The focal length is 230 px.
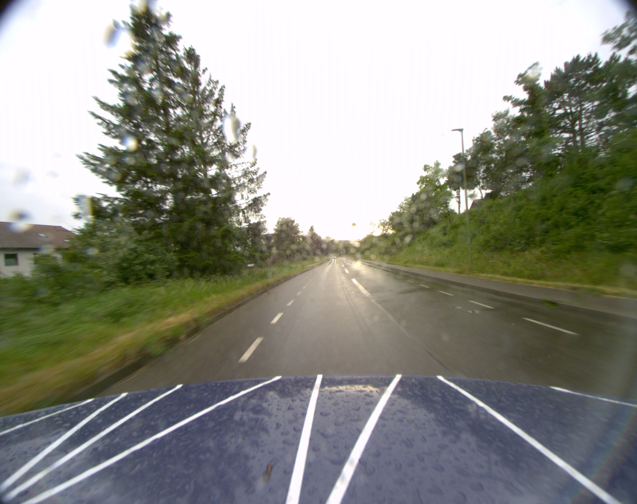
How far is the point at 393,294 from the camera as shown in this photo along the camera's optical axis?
9127 mm

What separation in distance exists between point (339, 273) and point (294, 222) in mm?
47770

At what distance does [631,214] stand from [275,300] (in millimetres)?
13318

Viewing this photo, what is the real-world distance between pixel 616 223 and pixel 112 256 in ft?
58.7

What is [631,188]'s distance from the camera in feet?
29.6

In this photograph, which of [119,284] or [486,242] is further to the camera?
[486,242]

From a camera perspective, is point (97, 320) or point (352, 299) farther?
point (352, 299)

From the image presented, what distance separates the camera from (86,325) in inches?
174

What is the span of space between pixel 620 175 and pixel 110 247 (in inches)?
811

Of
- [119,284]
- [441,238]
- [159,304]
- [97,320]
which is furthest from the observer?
[441,238]

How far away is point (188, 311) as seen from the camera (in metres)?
6.14

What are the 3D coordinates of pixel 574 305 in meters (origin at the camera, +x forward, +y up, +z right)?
(5.85, -1.35, 6.51)

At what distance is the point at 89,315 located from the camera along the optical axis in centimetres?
473

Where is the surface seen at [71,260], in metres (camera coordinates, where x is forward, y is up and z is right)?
(10.17, -0.37, -10.62)

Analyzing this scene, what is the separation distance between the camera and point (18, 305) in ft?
20.6

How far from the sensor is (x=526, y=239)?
11992 millimetres

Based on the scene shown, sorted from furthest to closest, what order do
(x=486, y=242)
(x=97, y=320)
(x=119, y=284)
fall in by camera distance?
(x=486, y=242), (x=119, y=284), (x=97, y=320)

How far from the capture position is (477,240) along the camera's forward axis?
1748 centimetres

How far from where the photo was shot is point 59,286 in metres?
7.22

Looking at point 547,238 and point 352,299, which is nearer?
point 352,299

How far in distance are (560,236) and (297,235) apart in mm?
52767

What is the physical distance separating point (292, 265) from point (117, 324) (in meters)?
27.1

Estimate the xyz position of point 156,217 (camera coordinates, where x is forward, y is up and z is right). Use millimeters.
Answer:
(13158, 1904, -8999)
